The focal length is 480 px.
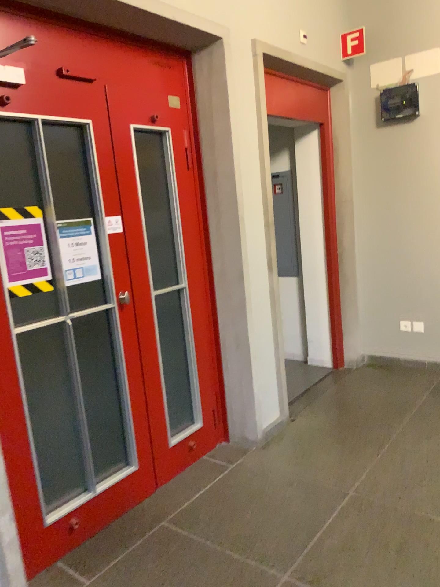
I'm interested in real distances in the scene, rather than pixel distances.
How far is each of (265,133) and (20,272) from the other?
8.79 ft

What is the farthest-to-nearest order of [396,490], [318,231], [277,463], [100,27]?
[318,231]
[277,463]
[396,490]
[100,27]

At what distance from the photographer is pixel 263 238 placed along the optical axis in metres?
3.09

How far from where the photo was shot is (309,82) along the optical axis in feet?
11.7

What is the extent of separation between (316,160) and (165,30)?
1.99 metres

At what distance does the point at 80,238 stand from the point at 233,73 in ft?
4.37

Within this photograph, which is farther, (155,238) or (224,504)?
(155,238)

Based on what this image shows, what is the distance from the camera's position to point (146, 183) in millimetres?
2760

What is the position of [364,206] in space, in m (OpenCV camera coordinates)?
(1.26, -0.70, 4.20)

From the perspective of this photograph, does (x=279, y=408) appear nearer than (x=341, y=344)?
Yes

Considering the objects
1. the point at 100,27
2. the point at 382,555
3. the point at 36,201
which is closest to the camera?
the point at 382,555

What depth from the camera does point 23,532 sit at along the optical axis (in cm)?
203

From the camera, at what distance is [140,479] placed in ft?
8.44

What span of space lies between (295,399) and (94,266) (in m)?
2.08

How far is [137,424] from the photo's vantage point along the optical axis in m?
2.54

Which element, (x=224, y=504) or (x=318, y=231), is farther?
(x=318, y=231)

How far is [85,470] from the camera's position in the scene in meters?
2.32

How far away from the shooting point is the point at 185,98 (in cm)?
278

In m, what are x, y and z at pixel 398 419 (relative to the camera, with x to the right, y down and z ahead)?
(1.20, 0.88, 3.23)

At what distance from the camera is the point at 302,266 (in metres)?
4.37

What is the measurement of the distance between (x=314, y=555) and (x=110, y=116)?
2204mm

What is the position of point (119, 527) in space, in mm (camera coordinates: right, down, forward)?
(-487, 1171, 2365)

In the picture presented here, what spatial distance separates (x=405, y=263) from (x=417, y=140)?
99 cm
